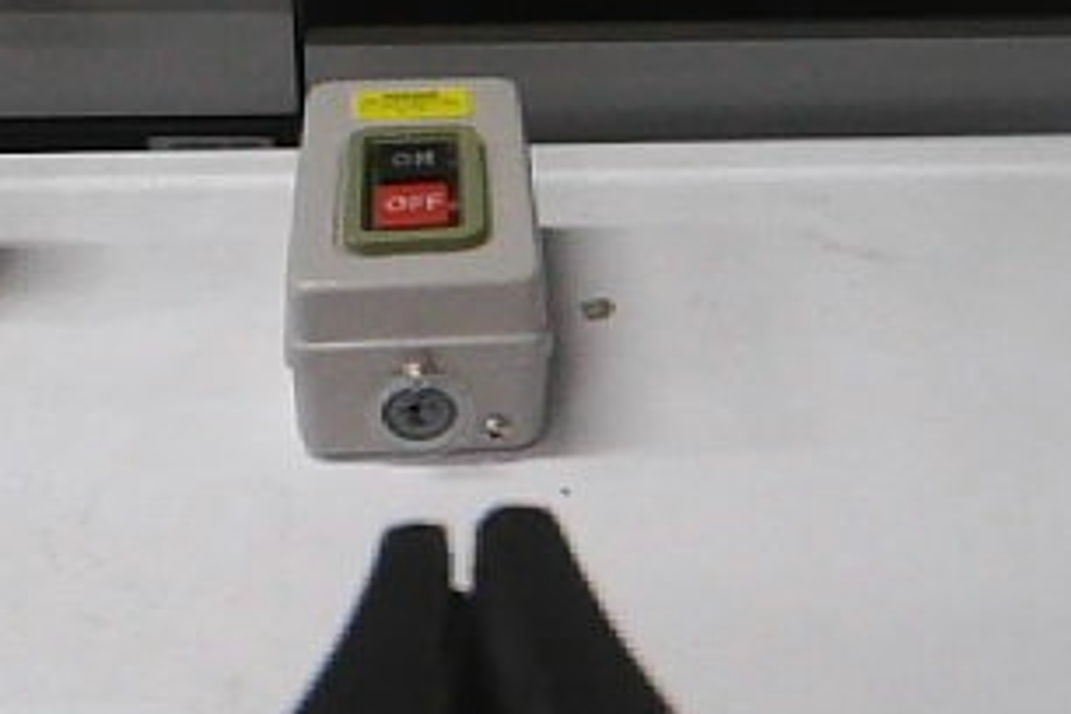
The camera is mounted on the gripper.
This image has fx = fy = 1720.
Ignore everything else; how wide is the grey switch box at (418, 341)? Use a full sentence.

The grey switch box at (418, 341) has a width of 55 millimetres.

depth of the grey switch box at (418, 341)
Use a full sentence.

Relative to the camera, the grey switch box at (418, 341) sits at a depth of 376 millimetres.

